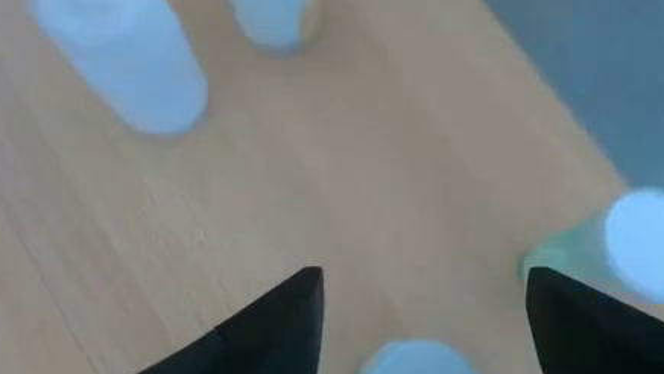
1. Depth to the surface at (254, 126), please. Give it in millimetres. Digits only.
189
2. From the camera's point of view, is the surface at (233, 253) more than 300 millimeters away? Write 1 for yes and 0 for no.
0
3. Depth of the surface at (137, 248) from the viewer, in millimetres? Digits only.
176
4. Please estimate how far the surface at (233, 253) lies from the surface at (137, 248). Give it in millimetres. Digits only.
33
